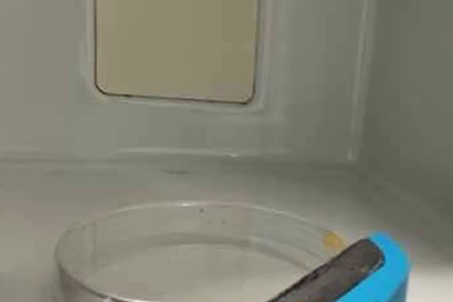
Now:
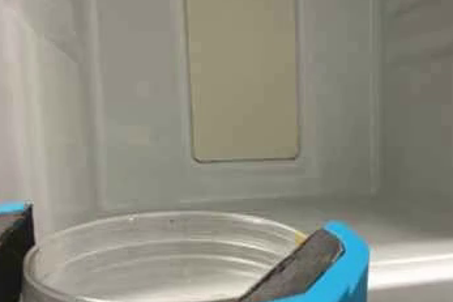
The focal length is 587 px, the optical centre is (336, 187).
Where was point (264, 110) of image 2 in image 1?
[209, 25]
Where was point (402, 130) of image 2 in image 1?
[400, 76]
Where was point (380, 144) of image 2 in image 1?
[366, 90]
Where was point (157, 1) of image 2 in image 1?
out of view
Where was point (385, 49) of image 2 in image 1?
out of view
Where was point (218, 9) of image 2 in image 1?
out of view
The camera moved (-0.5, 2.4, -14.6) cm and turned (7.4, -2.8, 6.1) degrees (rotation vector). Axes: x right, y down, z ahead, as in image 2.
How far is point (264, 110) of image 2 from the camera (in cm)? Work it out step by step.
Match in image 1: (209, 25)
Lens distortion: small
Without the rotation = (209, 25) rotated by (-7.4, 2.8, -6.1) degrees = (230, 118)
Shift in x = 230 − 264 = -34 px
Pixels from centre = 230 − 336 = -106 px
Depth = (focal length × move right − pixels from centre × move ahead) ÷ shift = (587 × (-0.5) − (-106) × (-14.6)) ÷ (-34) = (-293.5 − 1547.6) ÷ (-34) = -1841.1 ÷ (-34) = 54.1 cm
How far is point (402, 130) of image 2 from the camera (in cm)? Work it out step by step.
Match in image 1: (400, 76)
Lens distortion: small
Without the rotation = (400, 76) rotated by (-7.4, 2.8, -6.1) degrees = (420, 145)
Shift in x = 420 − 402 = 18 px
Pixels from centre = 420 − 336 = 84 px
Depth = (focal length × move right − pixels from centre × move ahead) ÷ shift = (587 × (-0.5) − 84 × (-14.6)) ÷ 18 = (-293.5 − (-1226.4)) ÷ 18 = 932.9 ÷ 18 = 51.8 cm
